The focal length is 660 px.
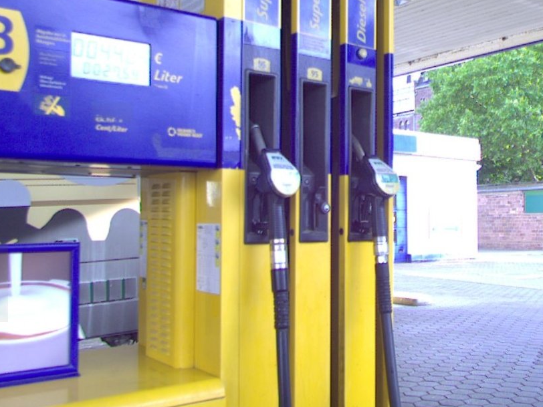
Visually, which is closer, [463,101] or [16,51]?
[16,51]

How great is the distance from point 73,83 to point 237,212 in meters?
21.0

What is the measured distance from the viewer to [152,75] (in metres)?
1.36

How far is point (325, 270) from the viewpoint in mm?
10370

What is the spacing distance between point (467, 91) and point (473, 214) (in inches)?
611

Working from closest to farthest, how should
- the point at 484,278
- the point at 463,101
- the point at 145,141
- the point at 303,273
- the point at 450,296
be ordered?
the point at 145,141, the point at 303,273, the point at 450,296, the point at 484,278, the point at 463,101

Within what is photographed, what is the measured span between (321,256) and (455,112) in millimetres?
30278

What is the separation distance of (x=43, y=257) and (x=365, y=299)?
6610mm

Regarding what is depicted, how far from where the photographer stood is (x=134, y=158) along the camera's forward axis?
1529 mm

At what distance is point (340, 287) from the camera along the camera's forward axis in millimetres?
10521

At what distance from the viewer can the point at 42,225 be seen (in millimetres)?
5205

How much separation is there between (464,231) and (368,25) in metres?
23.7

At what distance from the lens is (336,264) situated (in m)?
10.5

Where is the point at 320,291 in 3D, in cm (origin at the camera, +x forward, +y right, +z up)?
(1042, 80, -132)

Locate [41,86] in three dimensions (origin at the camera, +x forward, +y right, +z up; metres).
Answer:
(1.44, -0.47, 0.23)

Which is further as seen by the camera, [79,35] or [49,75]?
[49,75]

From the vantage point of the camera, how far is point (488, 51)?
1246cm

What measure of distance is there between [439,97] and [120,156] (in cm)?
4084

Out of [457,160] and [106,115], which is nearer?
[106,115]

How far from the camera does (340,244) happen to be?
1053 centimetres

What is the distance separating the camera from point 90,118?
1.48m

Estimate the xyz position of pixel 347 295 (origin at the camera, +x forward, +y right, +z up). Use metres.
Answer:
(10.59, 1.24, -1.42)

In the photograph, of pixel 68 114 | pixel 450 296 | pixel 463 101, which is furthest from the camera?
pixel 463 101
